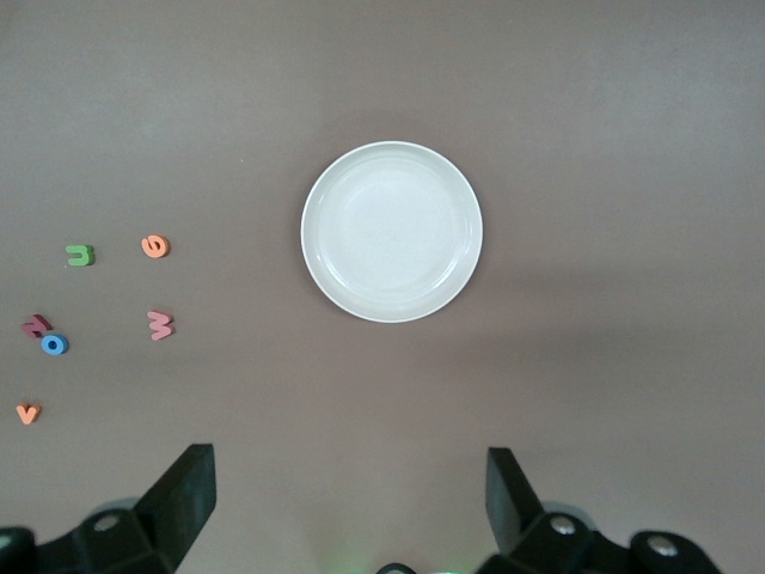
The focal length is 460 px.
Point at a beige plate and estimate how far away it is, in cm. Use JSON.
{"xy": [391, 231], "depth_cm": 52.4}
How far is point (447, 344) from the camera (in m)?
0.564
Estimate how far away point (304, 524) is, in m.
0.622
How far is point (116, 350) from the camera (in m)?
0.556
